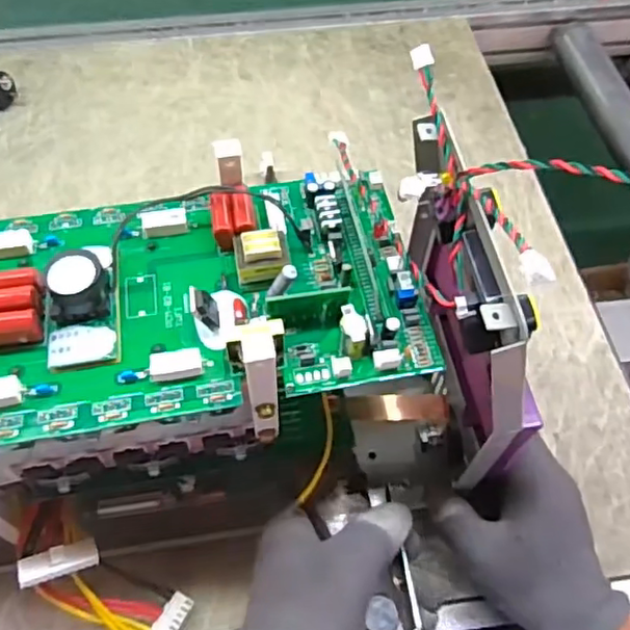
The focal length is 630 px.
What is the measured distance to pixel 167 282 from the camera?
0.317 metres

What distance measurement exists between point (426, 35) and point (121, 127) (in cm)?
36.3

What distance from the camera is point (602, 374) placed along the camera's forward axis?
507mm

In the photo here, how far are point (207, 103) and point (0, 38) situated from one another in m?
0.288

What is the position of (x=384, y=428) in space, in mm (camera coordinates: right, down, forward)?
(49, 80, 473)

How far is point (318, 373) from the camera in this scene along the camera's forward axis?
0.967 feet

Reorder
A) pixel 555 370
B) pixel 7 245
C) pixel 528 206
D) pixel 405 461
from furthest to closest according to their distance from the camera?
pixel 528 206 > pixel 555 370 > pixel 405 461 > pixel 7 245

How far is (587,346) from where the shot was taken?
0.518 meters

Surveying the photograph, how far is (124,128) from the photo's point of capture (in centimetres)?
64.2

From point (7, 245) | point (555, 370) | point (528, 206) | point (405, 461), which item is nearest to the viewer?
point (7, 245)

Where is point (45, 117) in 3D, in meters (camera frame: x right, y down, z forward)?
(-0.288, -0.212, 0.648)

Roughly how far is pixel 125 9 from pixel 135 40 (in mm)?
74

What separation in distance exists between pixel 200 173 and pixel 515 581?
441 mm

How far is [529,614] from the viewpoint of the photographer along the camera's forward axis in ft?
1.247

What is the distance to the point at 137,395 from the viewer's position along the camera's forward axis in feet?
0.945

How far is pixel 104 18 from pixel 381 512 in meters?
0.683

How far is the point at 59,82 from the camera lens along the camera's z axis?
67.2 centimetres

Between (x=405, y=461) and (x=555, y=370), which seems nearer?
(x=405, y=461)

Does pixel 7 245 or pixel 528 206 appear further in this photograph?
pixel 528 206

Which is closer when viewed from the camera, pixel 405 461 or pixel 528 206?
pixel 405 461

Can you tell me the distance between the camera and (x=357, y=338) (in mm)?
280

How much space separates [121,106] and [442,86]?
347 millimetres

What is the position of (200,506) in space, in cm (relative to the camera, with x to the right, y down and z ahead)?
(-7.6, 12.2, 42.6)
